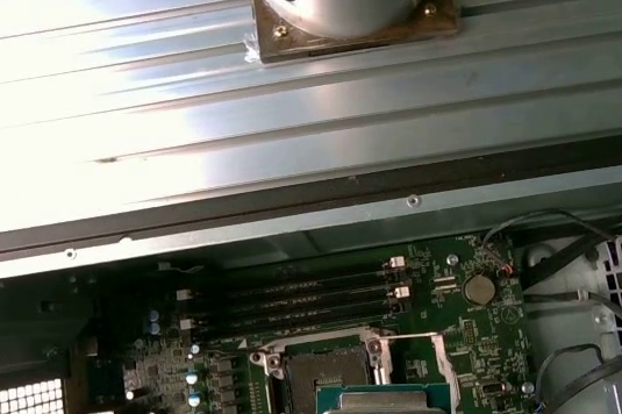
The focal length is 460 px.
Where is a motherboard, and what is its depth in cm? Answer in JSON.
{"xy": [231, 352], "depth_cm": 32.2}
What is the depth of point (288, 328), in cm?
32.2
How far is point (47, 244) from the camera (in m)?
0.182
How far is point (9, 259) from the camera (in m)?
0.181
